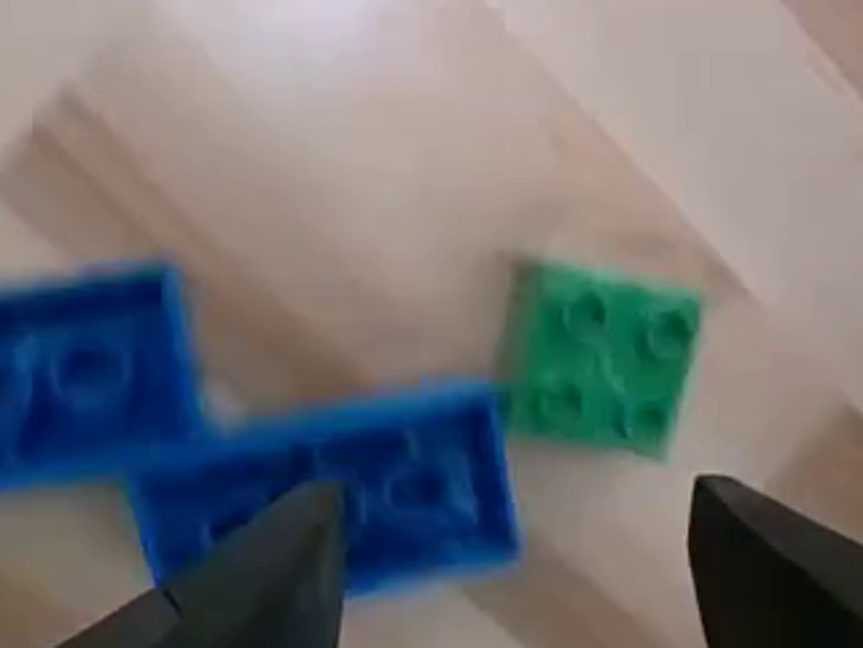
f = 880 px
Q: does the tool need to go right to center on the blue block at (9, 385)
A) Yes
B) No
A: B
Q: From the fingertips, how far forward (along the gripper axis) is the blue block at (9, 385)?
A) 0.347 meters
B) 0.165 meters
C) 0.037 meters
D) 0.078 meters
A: C
